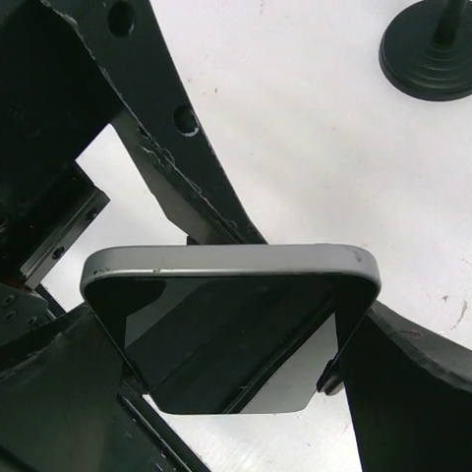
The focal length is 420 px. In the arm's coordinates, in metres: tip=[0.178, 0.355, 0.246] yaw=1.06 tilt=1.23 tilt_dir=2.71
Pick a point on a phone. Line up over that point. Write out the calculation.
Phone: at (212, 312)
Going straight down, the gripper lands at: (225, 287)
Offset right in the image ≈ 0.006 m, after correcting for the viewing angle (in raw pixels, the point is left of the landing spot)
Offset up in the image ≈ -0.015 m
Image right, in the arm's axes = (cos(yaw), sin(yaw)) = (cos(1.06), sin(1.06)) = (0.489, 0.872)
Image up, in the arm's axes = (-sin(yaw), cos(yaw)) = (-0.872, 0.489)
Move = offset right × image right + offset up × image up = 0.006 × (0.489, 0.872) + (-0.015) × (-0.872, 0.489) = (0.016, -0.002) m
Target = tip + move = (0.178, 0.355) + (0.016, -0.002) = (0.194, 0.353) m
Length of the move = √(0.016² + (-0.002)²) = 0.016 m
Lined up before moving (within 0.02 m)? 0.016 < 0.02, so yes
